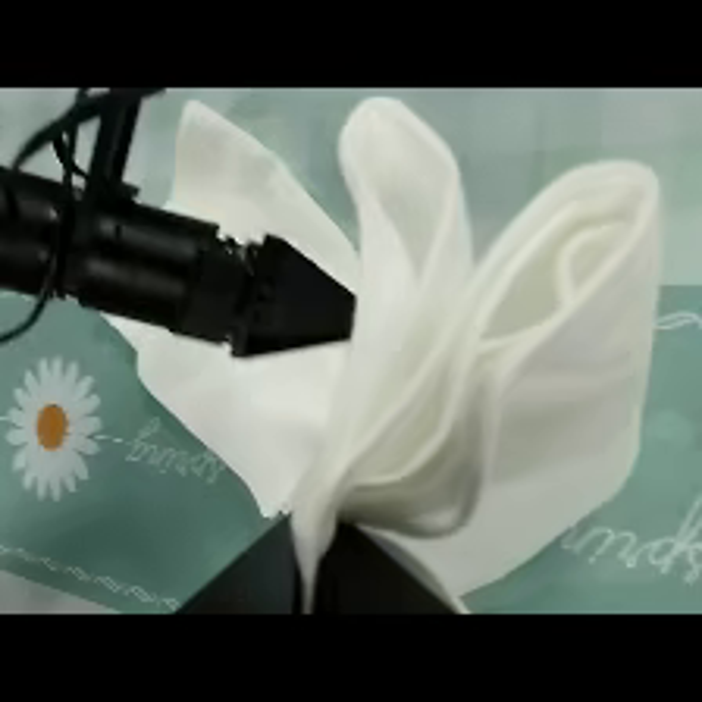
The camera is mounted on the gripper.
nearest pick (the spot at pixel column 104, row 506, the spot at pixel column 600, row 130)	spot at pixel column 600, row 130
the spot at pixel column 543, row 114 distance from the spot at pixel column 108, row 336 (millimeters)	349
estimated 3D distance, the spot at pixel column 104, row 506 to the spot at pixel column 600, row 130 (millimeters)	417
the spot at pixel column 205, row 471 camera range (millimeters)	501
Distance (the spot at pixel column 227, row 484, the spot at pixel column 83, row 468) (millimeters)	137
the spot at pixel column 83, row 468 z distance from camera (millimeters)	557
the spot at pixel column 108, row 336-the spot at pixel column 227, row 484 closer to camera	spot at pixel column 227, row 484
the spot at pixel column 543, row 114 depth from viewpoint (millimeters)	428
